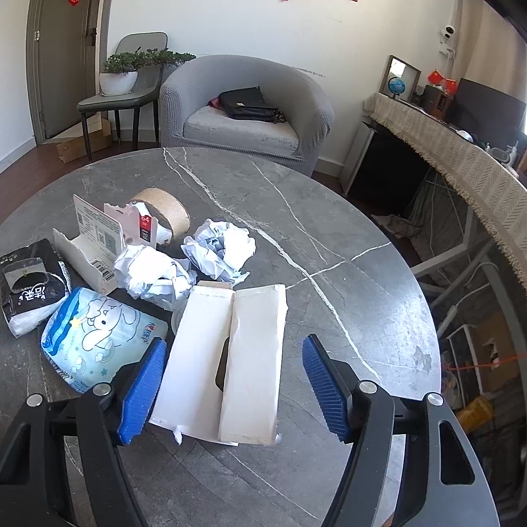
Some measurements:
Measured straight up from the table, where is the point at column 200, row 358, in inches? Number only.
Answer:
1.6
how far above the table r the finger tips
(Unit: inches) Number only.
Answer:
1.1
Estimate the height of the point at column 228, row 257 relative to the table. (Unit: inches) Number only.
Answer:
1.2
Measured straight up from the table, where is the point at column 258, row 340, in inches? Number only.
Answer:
2.1
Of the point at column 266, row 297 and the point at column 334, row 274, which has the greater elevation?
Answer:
point at column 266, row 297
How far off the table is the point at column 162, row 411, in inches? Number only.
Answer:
1.4
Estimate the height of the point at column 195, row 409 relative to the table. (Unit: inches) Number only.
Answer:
1.5
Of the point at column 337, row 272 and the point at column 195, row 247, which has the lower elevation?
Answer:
point at column 337, row 272
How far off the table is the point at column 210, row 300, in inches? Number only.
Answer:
1.7
